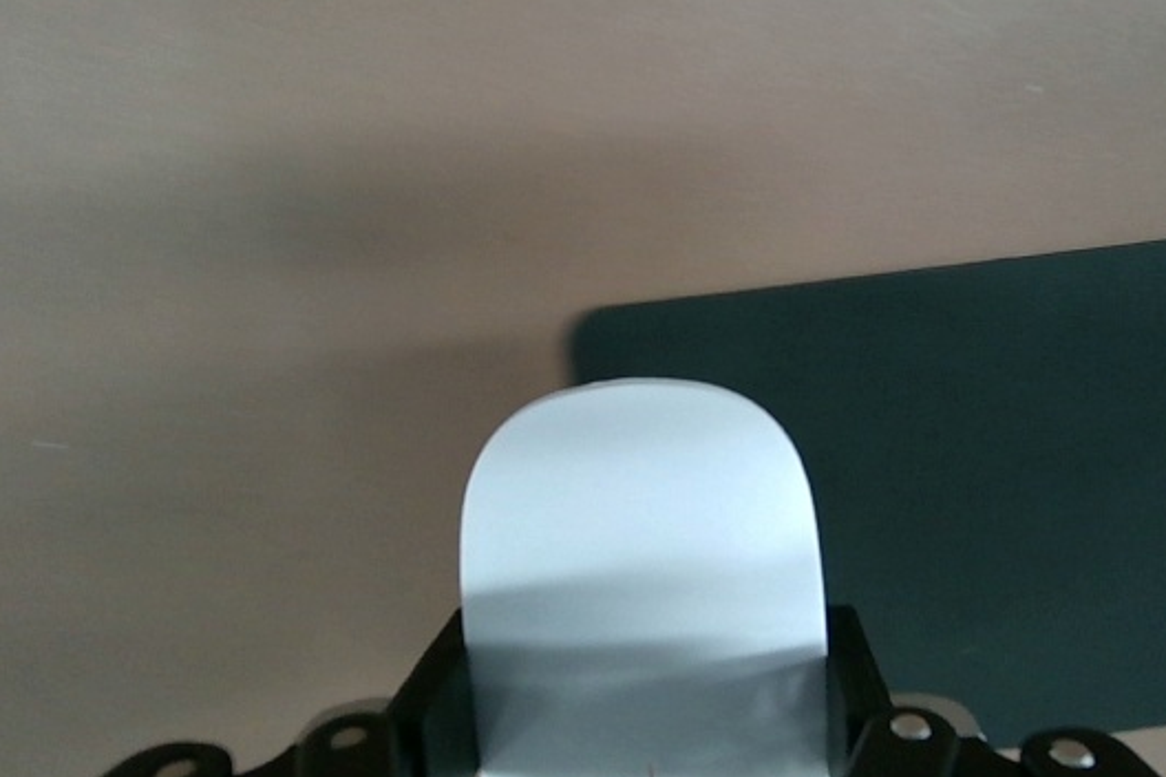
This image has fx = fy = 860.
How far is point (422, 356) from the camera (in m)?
0.223
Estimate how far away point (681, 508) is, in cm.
14.5
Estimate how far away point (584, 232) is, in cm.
21.6
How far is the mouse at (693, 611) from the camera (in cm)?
14.4
